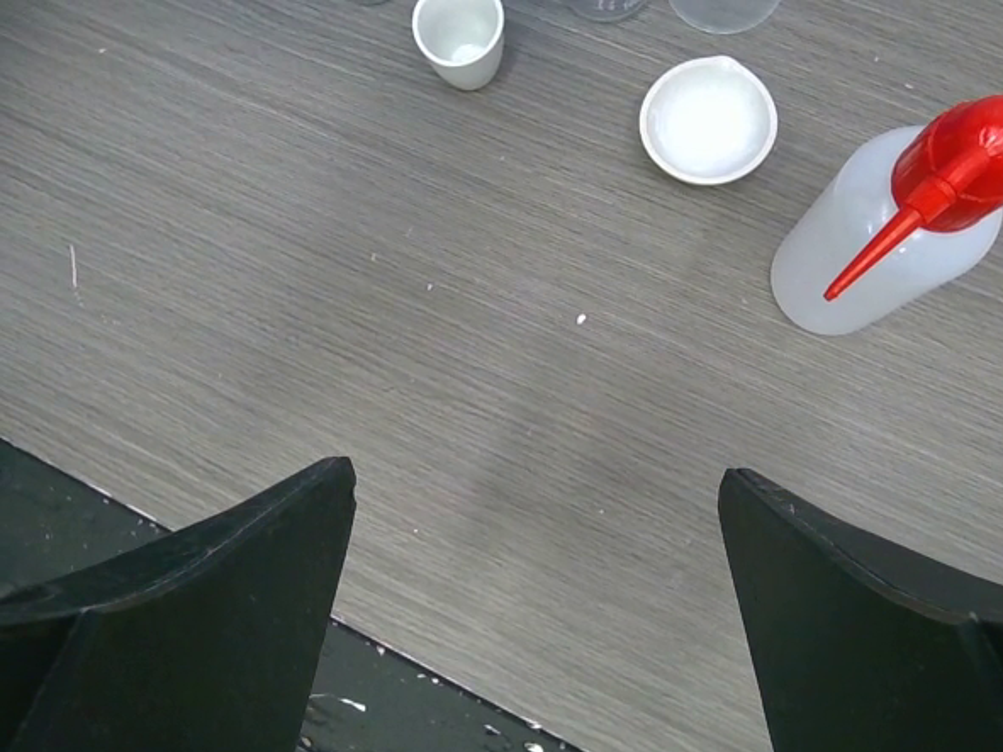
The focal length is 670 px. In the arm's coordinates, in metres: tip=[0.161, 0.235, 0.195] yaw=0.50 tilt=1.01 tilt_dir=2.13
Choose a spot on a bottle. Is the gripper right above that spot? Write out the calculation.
Bottle: pixel (907, 219)
Going straight down, the gripper lands at: (578, 492)
Error right in the image ≈ 0.103 m
Error up in the image ≈ 0.077 m
Image right, in the arm's axes = (cos(yaw), sin(yaw)) = (cos(0.50), sin(0.50)) = (0.878, 0.479)
Image up, in the arm's axes = (-sin(yaw), cos(yaw)) = (-0.479, 0.878)
Move = error right × image right + error up × image up = 0.103 × (0.878, 0.479) + 0.077 × (-0.479, 0.878) = (0.054, 0.117) m
New position = tip + move = (0.161, 0.235) + (0.054, 0.117) = (0.215, 0.352) m
Length of the move = √(0.054² + 0.117²) = 0.129 m
Lined up (within 0.02 m)? 0.129 ≥ 0.02, so no
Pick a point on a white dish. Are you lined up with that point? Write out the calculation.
White dish: pixel (706, 111)
Going straight down, the gripper lands at: (578, 492)
Error right in the image ≈ 0.065 m
Error up in the image ≈ 0.189 m
Image right, in the arm's axes = (cos(yaw), sin(yaw)) = (cos(0.50), sin(0.50)) = (0.878, 0.479)
Image up, in the arm's axes = (-sin(yaw), cos(yaw)) = (-0.479, 0.878)
Move = error right × image right + error up × image up = 0.065 × (0.878, 0.479) + 0.189 × (-0.479, 0.878) = (-0.033, 0.197) m
New position = tip + move = (0.161, 0.235) + (-0.033, 0.197) = (0.128, 0.432) m
Length of the move = √((-0.033)² + 0.197²) = 0.200 m
Lined up (within 0.02 m)? 0.200 ≥ 0.02, so no
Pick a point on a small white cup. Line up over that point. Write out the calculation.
Small white cup: pixel (459, 33)
Going straight down, the gripper lands at: (578, 492)
Error right in the image ≈ -0.058 m
Error up in the image ≈ 0.231 m
Image right, in the arm's axes = (cos(yaw), sin(yaw)) = (cos(0.50), sin(0.50)) = (0.878, 0.479)
Image up, in the arm's axes = (-sin(yaw), cos(yaw)) = (-0.479, 0.878)
Move = error right × image right + error up × image up = -0.058 × (0.878, 0.479) + 0.231 × (-0.479, 0.878) = (-0.162, 0.175) m
New position = tip + move = (0.161, 0.235) + (-0.162, 0.175) = (-0.001, 0.410) m
Length of the move = √((-0.162)² + 0.175²) = 0.238 m
Lined up to begin with (within 0.02 m)? 0.238 ≥ 0.02, so no
